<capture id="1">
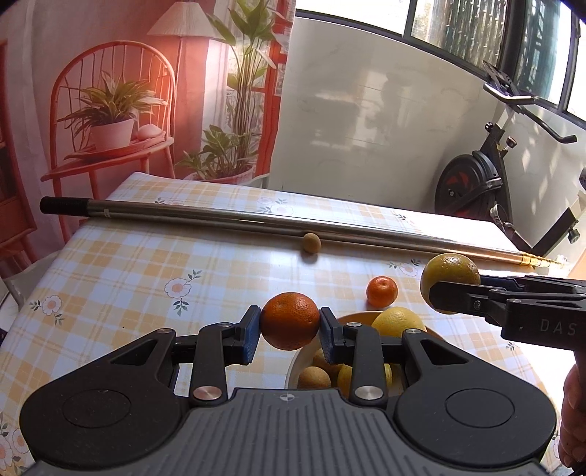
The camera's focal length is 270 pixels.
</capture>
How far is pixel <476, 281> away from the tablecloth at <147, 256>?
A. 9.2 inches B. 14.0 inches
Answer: B
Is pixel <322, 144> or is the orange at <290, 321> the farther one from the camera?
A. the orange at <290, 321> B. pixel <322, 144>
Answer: B
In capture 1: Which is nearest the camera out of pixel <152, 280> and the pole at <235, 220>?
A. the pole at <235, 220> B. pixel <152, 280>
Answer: B
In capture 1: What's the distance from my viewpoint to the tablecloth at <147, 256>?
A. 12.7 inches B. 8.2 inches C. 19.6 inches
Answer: A
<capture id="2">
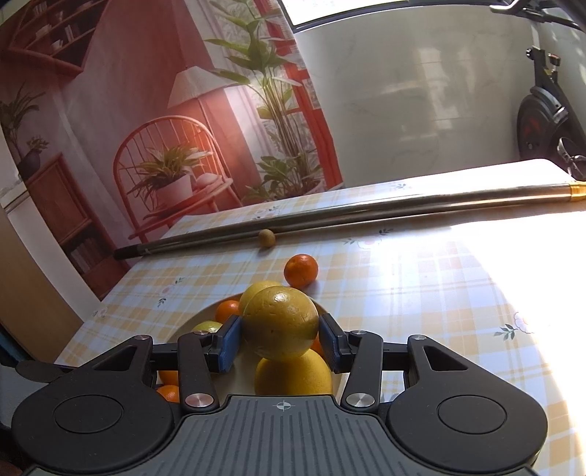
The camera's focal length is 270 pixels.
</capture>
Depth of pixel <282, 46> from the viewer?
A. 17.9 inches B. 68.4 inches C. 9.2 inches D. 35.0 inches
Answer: D
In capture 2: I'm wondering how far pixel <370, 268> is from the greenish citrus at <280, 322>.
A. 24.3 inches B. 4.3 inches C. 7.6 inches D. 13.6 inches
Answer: C
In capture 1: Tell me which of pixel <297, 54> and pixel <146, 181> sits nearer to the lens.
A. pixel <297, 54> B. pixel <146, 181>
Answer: B
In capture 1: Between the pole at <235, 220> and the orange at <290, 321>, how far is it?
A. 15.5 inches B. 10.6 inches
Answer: B
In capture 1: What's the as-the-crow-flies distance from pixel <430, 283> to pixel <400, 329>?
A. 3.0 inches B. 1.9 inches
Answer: A
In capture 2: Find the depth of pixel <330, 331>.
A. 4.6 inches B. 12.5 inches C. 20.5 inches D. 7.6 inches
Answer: A
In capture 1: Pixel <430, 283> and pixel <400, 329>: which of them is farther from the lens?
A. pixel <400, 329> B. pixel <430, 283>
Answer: A
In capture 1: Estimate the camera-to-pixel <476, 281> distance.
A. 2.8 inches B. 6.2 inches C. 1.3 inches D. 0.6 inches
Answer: B
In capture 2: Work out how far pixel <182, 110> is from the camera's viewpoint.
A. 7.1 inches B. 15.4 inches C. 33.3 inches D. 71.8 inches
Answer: C
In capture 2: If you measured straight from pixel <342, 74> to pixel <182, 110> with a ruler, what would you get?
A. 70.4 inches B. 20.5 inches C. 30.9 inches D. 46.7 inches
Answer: C
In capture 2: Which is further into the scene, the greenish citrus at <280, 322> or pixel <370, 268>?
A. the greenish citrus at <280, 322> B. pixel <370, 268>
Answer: B
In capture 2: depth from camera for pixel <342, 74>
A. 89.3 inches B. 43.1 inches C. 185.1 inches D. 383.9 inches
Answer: B
